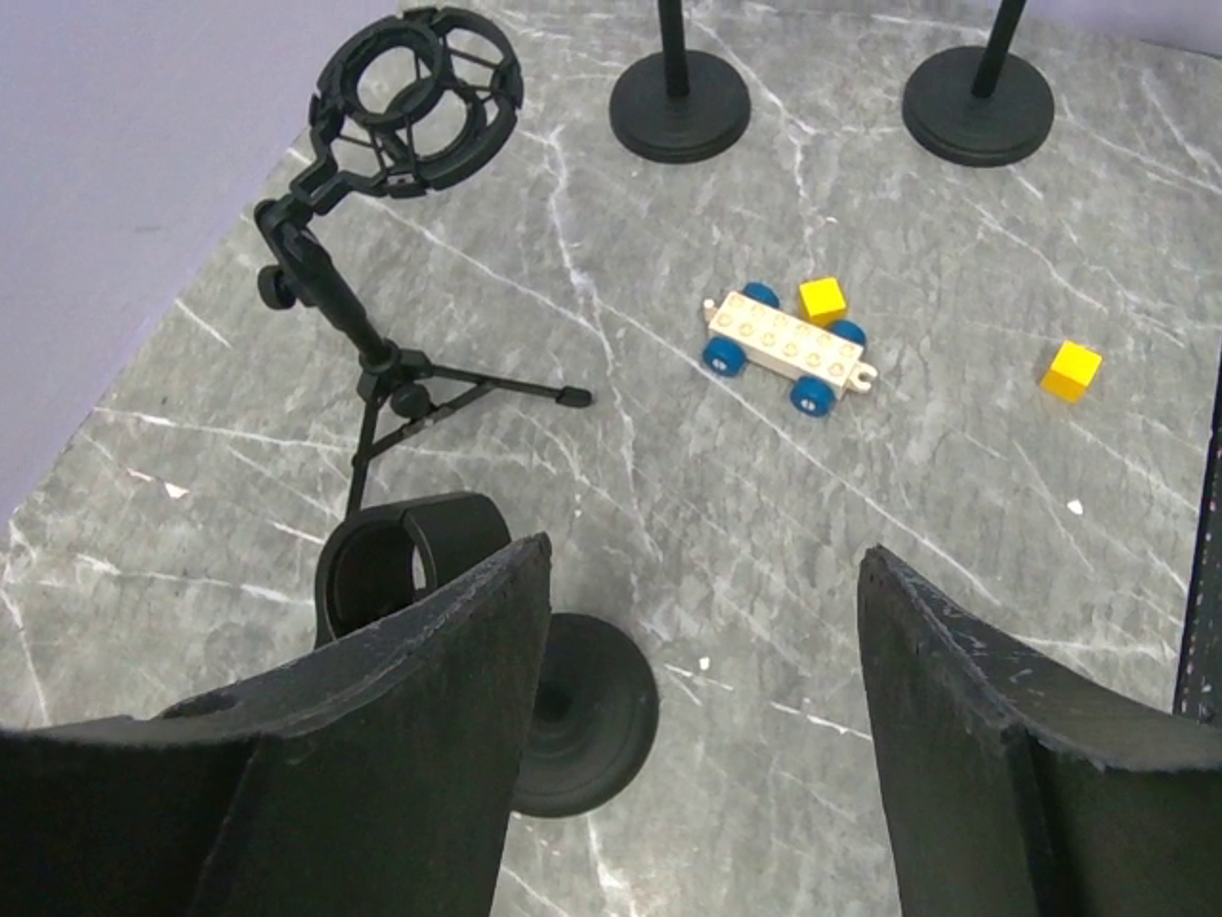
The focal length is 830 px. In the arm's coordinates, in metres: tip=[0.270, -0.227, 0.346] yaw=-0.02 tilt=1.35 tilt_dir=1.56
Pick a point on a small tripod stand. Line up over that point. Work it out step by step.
Small tripod stand: pixel (302, 277)
Where the gripper would land: (755, 768)
Gap right in the image: about -0.205 m
Gap up in the image: about 0.193 m
Image right, in the arm's axes = (cos(yaw), sin(yaw)) = (cos(-0.02), sin(-0.02)) = (1.000, -0.020)
Image up, in the arm's axes = (-sin(yaw), cos(yaw)) = (0.020, 1.000)
Move = gap right * image right + gap up * image up = -0.205 * (1.000, -0.020) + 0.193 * (0.020, 1.000) = (-0.201, 0.197) m
New position = tip + move = (0.270, -0.227) + (-0.201, 0.197) = (0.069, -0.030) m
Distance to move = sqrt((-0.201)^2 + 0.197^2) = 0.281 m
Already lined up (within 0.02 m)? 0.281 >= 0.02, so no
